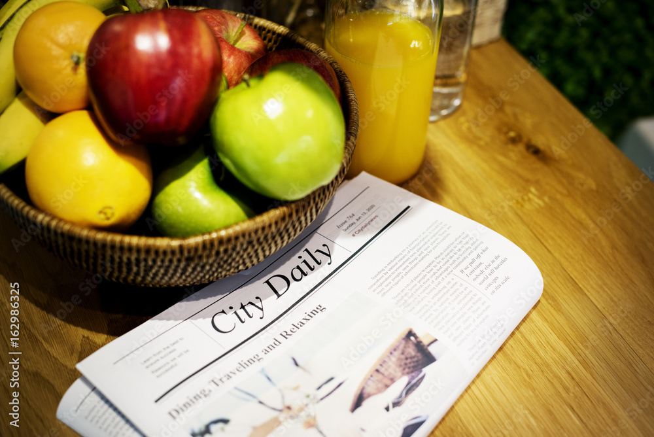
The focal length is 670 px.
<question>Not the length, the width: how wide is the green apple located at <280, 131>, in centimeters?</question>
<answer>8</answer>
<question>Before I go further, how long is the orange located at <87, 174>, in centimeters?</question>
<answer>7</answer>
<question>Set the gripper width for the dark red apple located at <154, 76>: how wide is it, in centimeters?</question>
<answer>8</answer>
<question>Taking depth into account, what's the distance between the green apple located at <280, 131> and the dark red apple located at <154, 76>, in centimeters?</question>
<answer>8</answer>
<question>what is distance of the dark red apple located at <154, 76> to the camera
I need it in centimeters.</question>
<answer>37</answer>
